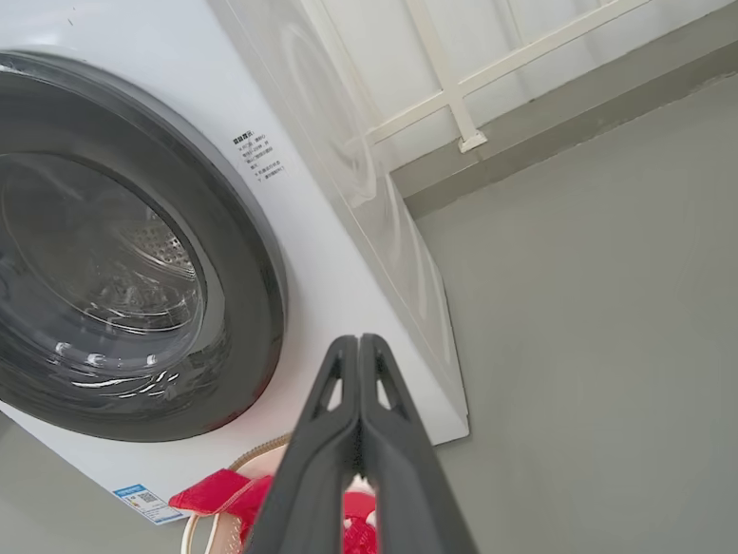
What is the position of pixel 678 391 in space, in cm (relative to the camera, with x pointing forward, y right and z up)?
(58.2, 38.3, -14.3)

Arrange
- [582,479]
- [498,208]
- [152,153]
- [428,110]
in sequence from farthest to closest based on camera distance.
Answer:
[428,110], [498,208], [582,479], [152,153]

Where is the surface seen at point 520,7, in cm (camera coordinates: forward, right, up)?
(128.4, 39.3, 70.8)

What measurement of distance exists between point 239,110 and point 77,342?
0.420 metres

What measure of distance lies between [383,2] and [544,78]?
50.8cm

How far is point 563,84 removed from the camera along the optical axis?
1.405m

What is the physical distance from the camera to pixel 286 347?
562 millimetres

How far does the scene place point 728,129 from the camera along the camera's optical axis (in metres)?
0.970

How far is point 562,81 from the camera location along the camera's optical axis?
1.405 metres

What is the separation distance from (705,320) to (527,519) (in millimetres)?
368

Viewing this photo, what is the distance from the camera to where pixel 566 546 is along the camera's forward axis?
0.498m

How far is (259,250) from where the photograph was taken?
44.7 centimetres

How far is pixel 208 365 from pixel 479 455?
389 mm

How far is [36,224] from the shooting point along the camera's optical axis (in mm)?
517

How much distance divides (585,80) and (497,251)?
2.165ft

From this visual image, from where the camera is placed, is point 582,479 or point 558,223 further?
point 558,223

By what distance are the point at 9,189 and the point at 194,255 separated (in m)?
0.222

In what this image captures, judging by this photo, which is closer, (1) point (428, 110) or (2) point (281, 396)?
(2) point (281, 396)

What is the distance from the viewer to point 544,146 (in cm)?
123.8

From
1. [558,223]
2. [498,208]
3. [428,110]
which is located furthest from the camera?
[428,110]

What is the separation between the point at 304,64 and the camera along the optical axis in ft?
2.059

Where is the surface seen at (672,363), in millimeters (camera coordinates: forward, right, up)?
(618, 396, -114)
